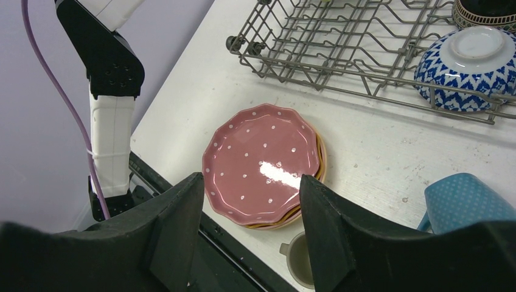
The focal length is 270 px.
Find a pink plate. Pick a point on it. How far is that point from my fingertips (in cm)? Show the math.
Where the fingertips would meet: at (250, 178), depth ~ 14.9 cm
Pink plate: at (260, 153), depth ~ 42.8 cm
Ahead = object depth - fingertip depth = 42.8 - 14.9 = 27.9 cm
Right of the fingertips ~ 1.0 cm
Down from the fingertips ~ -0.5 cm
Straight-line distance = sqrt(ahead**2 + right**2 + down**2) = sqrt(27.9**2 + 1.0**2 + (-0.5)**2) = 27.9 cm
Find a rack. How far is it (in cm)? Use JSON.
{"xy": [339, 45], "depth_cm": 48.3}
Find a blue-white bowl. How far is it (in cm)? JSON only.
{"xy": [468, 61], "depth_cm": 29.8}
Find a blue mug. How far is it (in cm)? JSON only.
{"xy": [465, 204], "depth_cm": 24.7}
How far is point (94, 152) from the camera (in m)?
0.41
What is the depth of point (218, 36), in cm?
72.2
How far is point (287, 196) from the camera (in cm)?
37.9
